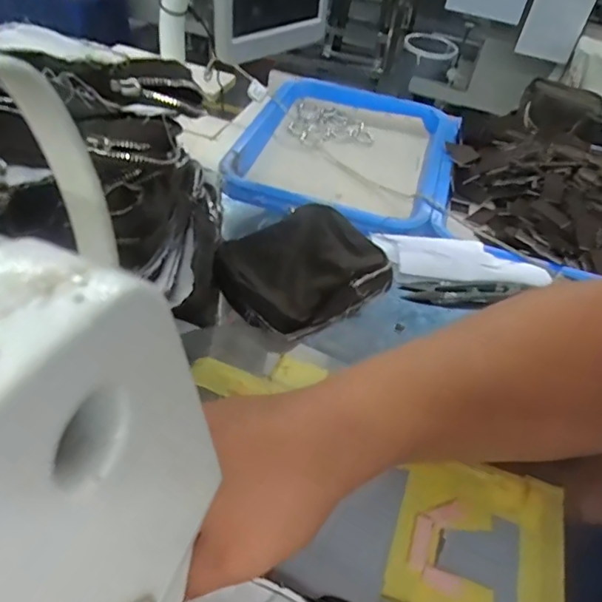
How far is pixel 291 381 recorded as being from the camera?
371 mm

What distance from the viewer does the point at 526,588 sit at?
0.29m

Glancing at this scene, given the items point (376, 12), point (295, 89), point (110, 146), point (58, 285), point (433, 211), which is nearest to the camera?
point (58, 285)

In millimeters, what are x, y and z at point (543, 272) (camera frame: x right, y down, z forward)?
(218, -26, 469)

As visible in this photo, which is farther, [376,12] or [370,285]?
[376,12]

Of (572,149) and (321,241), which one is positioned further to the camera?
(572,149)

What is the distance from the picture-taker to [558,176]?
0.58 m

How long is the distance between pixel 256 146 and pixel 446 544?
44.8 centimetres

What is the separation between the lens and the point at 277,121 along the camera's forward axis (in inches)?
25.25

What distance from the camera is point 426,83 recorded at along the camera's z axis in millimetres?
2509

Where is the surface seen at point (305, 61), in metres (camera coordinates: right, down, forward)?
(0.022, -1.102, 2.405)

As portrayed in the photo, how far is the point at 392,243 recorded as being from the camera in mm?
477

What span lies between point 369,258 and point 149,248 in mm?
206

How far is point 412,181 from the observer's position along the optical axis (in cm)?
61.4

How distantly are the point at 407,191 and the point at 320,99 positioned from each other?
0.22 meters

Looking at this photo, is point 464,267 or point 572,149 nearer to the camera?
point 464,267

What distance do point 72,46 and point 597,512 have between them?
50.9 cm

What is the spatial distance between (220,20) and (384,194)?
0.784ft

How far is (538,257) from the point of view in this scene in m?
0.49

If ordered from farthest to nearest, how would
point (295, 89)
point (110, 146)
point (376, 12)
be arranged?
point (376, 12) > point (295, 89) > point (110, 146)

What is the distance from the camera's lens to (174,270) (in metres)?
0.36

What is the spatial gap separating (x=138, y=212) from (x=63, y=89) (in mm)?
82

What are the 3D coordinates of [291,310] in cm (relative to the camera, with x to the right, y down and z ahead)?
(-0.8, 0.7, 40.6)
